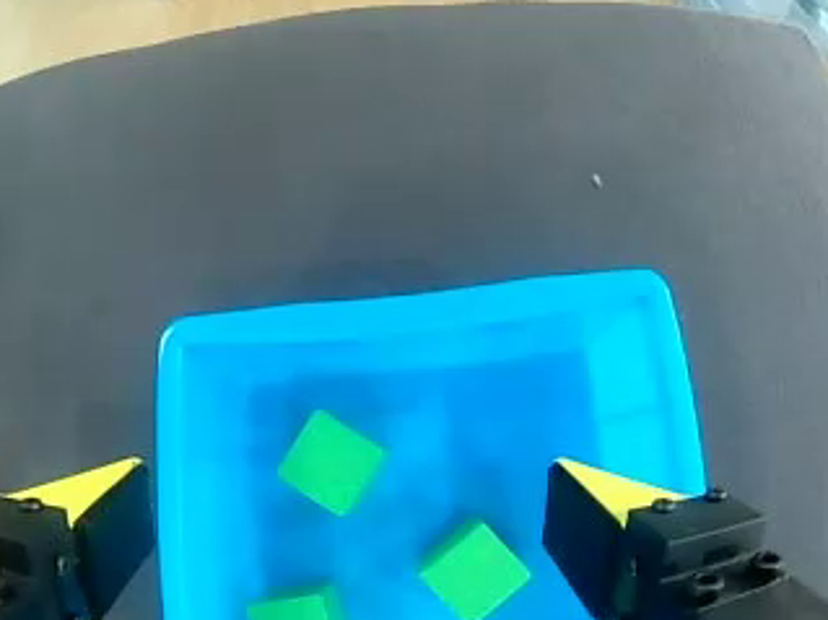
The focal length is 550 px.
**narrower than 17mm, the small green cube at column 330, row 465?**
no

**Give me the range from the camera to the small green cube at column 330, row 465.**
197mm

